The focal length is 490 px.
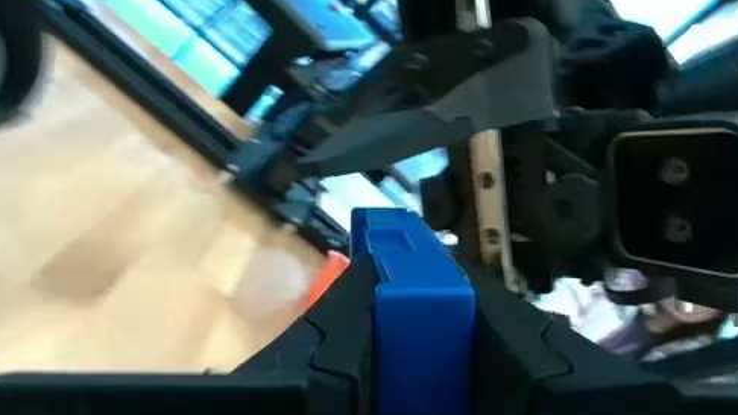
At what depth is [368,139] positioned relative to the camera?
133mm

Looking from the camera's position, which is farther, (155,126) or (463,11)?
(155,126)

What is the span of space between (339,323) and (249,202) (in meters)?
0.583

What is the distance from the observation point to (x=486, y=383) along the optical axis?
0.244 feet

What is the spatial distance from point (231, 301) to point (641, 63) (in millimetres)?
406

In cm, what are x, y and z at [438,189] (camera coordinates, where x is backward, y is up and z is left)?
(-20.3, 0.8, -2.8)

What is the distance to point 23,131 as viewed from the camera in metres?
0.436

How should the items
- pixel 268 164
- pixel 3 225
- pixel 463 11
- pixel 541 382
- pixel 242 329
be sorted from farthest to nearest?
pixel 268 164
pixel 242 329
pixel 3 225
pixel 463 11
pixel 541 382

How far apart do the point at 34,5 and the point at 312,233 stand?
1.450 ft

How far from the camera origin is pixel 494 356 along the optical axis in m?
0.071

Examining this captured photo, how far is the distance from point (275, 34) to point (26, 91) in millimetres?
728

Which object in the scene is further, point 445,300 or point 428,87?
point 428,87

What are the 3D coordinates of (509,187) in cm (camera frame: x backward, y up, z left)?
(-17.9, 0.7, -5.1)

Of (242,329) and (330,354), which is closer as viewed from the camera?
(330,354)

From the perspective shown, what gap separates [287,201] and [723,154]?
561 mm

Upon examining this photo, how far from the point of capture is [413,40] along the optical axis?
0.190m

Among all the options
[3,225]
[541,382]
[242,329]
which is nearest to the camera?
[541,382]

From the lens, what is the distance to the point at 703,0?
3140 millimetres

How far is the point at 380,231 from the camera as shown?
112mm

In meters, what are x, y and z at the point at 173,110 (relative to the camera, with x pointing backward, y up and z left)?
(-0.624, 0.125, 0.251)

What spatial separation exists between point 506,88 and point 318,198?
0.593m

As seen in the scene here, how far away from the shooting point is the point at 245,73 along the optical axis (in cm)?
99.4

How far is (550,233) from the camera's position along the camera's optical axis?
0.175m
